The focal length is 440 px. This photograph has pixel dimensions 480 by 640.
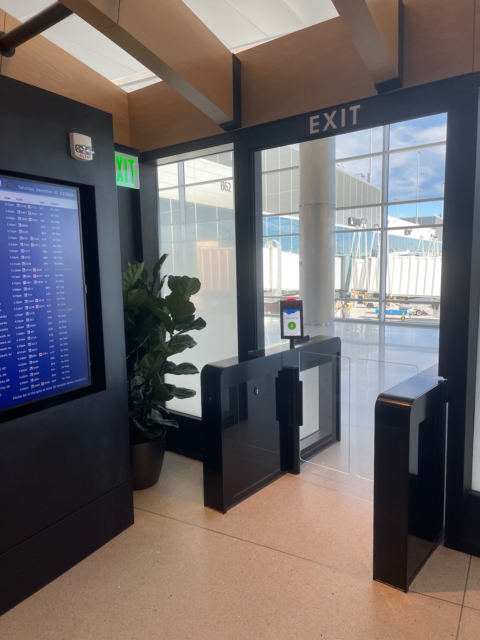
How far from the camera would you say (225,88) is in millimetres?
2414

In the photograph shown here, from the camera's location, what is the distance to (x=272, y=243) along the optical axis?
32.3ft

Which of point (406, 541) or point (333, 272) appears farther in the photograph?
point (333, 272)

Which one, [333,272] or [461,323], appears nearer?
[461,323]

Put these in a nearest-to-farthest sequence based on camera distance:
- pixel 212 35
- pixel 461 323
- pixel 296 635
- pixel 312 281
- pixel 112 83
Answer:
1. pixel 296 635
2. pixel 461 323
3. pixel 212 35
4. pixel 112 83
5. pixel 312 281

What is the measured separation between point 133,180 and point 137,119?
41 centimetres

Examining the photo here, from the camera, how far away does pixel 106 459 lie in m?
2.09

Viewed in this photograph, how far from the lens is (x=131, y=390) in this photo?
264 centimetres

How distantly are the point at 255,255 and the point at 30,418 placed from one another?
1.55 metres

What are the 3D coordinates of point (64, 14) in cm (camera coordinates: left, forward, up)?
(71, 176, 124)

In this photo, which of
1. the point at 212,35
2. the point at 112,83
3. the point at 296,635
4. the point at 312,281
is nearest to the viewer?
the point at 296,635

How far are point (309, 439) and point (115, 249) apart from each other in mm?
1742

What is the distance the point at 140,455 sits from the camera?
2559 mm

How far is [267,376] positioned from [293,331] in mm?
324

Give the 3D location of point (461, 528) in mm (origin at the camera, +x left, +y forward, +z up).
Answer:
(-1003, 1976, -943)

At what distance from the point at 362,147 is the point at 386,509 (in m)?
8.07

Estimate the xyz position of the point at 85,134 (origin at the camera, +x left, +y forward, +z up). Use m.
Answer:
(0.68, 1.94, 0.82)

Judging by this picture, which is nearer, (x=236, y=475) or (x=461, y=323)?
(x=461, y=323)

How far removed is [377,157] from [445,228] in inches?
283

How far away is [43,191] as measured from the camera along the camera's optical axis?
1.77 metres

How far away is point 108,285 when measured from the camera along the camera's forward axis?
206 centimetres

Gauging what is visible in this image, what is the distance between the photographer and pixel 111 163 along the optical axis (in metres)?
2.07

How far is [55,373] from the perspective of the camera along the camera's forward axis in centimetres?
184
